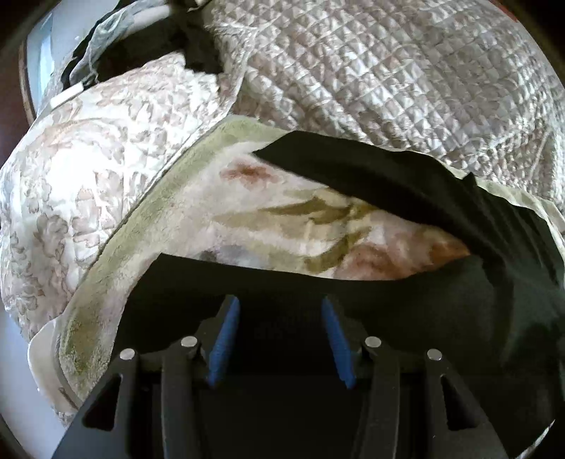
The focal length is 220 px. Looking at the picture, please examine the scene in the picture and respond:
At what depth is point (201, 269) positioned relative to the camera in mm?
155

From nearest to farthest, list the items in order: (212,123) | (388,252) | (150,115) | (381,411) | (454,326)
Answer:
(381,411), (454,326), (388,252), (150,115), (212,123)

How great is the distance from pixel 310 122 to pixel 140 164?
309 millimetres

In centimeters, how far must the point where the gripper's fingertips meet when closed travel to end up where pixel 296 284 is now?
2.8

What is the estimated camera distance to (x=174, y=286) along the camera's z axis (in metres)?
0.14

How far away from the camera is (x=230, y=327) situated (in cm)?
9.4

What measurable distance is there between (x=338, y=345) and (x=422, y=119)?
17.40 inches

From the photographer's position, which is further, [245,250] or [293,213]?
[293,213]

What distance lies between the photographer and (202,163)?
25.5cm

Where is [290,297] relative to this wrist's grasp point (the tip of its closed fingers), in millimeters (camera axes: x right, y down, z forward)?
(8, 4, 16)

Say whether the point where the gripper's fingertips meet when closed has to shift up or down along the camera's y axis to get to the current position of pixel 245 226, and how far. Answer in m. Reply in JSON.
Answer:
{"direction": "up", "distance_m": 0.049}

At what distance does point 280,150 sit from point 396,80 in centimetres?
28.0

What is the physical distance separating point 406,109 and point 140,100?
44.3 centimetres

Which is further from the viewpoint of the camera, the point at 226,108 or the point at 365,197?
the point at 226,108

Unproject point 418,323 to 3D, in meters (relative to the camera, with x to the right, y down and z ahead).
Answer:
(0.105, 0.061, 0.130)

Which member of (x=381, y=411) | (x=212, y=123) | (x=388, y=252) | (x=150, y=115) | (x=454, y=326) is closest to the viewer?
(x=381, y=411)

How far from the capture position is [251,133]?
333mm

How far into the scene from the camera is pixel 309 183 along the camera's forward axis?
0.25 meters

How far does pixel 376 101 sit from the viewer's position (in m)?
0.31

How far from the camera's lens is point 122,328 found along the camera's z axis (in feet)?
0.38

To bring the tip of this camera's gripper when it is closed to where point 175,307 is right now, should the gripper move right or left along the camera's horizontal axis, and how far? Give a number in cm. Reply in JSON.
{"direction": "left", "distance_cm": 7.0}

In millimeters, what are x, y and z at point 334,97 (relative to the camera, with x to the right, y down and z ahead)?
(102, -266, 326)

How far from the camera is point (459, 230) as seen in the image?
0.571 ft

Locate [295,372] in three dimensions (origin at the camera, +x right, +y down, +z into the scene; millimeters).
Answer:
(10, 79, 115)

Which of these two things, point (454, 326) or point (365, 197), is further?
point (365, 197)

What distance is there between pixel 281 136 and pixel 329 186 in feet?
0.53

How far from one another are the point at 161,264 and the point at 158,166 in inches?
5.95
